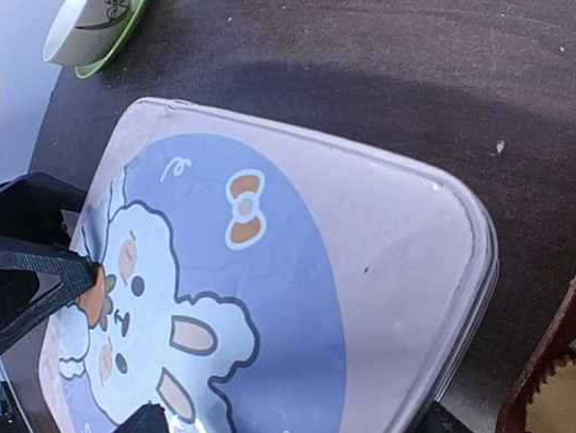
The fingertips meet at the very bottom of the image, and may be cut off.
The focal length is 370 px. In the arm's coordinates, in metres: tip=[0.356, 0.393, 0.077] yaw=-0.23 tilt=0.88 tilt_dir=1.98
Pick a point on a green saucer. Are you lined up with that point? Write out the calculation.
Green saucer: at (128, 28)
Spot straight below the gripper: (289, 425)
Error right in the image ≈ -0.197 m
Error up in the image ≈ 0.291 m
Image right, in the arm's axes = (cos(yaw), sin(yaw)) = (cos(-0.23), sin(-0.23)) = (0.974, -0.228)
Image up, in the arm's axes = (-sin(yaw), cos(yaw)) = (0.228, 0.974)
Move = error right * image right + error up * image up = -0.197 * (0.974, -0.228) + 0.291 * (0.228, 0.974) = (-0.126, 0.328) m
Target = tip + move = (0.356, 0.393) + (-0.126, 0.328) = (0.230, 0.721) m
Length of the move = sqrt((-0.126)^2 + 0.328^2) = 0.351 m
Lined up (within 0.02 m)? 0.351 >= 0.02, so no
